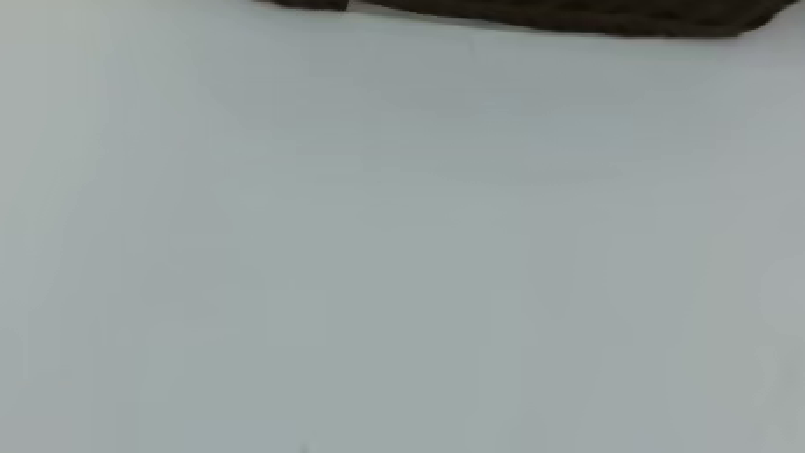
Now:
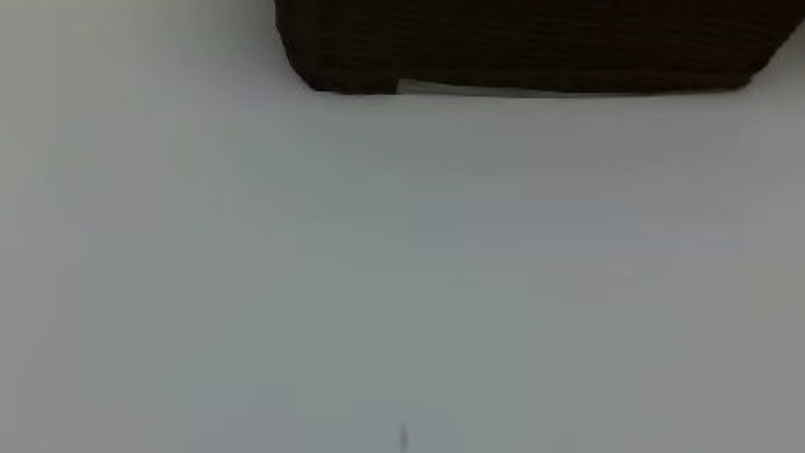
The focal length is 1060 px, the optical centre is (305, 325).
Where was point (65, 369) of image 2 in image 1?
out of view
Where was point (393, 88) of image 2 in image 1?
[342, 7]
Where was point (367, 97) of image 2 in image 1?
[313, 14]
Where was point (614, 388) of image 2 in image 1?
[540, 411]
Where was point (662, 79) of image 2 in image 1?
[651, 24]
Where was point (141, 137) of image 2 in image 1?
[41, 52]
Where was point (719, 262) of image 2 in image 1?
[675, 262]
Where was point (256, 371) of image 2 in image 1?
[158, 371]
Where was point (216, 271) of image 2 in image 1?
[121, 240]
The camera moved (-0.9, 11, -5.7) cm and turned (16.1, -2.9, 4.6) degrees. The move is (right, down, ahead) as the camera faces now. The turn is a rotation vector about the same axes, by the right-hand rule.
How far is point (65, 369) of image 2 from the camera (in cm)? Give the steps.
Same point in image 1: out of view, so can't triangulate
Depth ~ 42.8 cm
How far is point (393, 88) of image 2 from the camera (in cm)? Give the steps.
Same point in image 1: (342, 7)
Lens distortion: small
Corrected for the turn = (342, 7) rotated by (-16.1, 2.9, -4.6) degrees = (380, 309)
Shift in y = 309 - 88 = 221 px
Pixels from centre = 309 - 325 = -16 px
Depth = (focal length * move down - pixels from centre * move ahead) / shift = (1060 * 11 - (-16) * (-5.7)) / 221 = (11660 - 91.2) / 221 = 11568.8 / 221 = 52.3 cm
